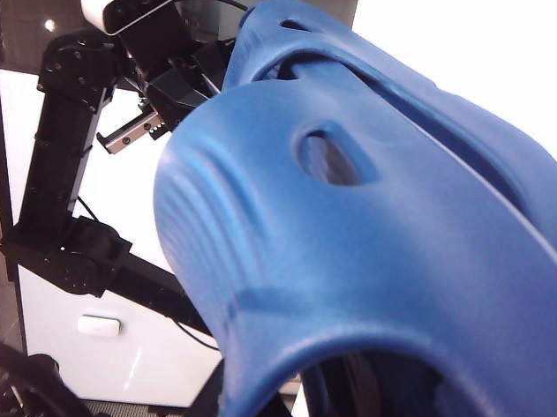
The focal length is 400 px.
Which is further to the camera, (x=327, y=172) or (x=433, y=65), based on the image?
(x=433, y=65)

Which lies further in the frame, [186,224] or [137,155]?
[137,155]

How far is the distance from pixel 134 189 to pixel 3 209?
382 mm

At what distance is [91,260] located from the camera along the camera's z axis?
1.614 feet

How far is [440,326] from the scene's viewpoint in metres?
0.07

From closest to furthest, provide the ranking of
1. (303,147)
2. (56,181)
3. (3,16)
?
(303,147), (56,181), (3,16)

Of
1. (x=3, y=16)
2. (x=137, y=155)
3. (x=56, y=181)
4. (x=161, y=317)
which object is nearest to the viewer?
(x=56, y=181)

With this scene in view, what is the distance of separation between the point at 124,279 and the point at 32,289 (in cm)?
79.3

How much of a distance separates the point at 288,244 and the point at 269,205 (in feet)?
0.04

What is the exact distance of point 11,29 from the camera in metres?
2.06

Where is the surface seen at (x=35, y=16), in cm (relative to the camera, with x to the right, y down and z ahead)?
(-122.6, -97.3, 203.5)

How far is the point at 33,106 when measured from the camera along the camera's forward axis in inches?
37.26

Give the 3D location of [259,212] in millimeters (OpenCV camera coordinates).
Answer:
(-4, 1, 96)

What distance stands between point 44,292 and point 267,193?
4.082ft

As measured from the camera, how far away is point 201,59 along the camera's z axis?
0.32 m

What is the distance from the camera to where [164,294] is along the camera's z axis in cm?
52.9

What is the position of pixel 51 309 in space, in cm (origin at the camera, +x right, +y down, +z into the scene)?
(-64.3, 28.8, 115.0)

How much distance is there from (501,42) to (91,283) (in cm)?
49.0

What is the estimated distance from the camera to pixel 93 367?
121.6cm

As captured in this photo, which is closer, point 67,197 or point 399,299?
point 399,299

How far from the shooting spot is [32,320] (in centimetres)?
116.6

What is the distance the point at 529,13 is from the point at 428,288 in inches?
9.72

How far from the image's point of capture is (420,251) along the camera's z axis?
0.268ft
